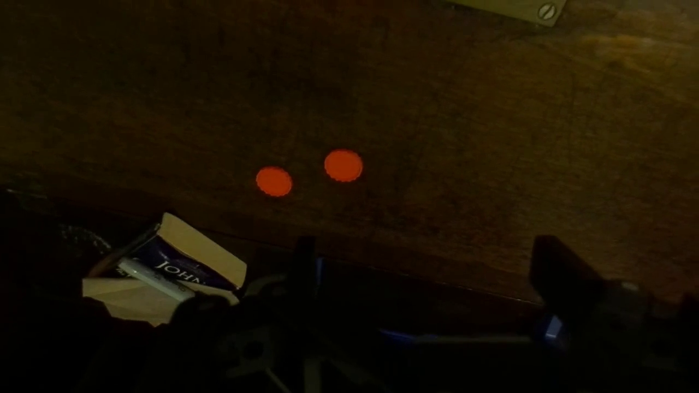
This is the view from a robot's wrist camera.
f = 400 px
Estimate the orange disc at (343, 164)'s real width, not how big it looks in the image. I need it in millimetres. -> About 32 mm.
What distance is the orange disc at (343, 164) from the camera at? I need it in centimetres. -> About 33.5 cm.
